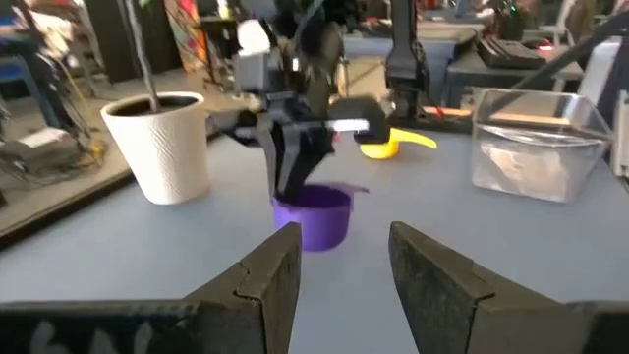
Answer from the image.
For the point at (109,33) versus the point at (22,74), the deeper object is the point at (109,33).
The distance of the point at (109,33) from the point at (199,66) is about 4.2 ft.
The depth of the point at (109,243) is 1.3 ft.
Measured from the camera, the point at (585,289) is 1.0 ft away.
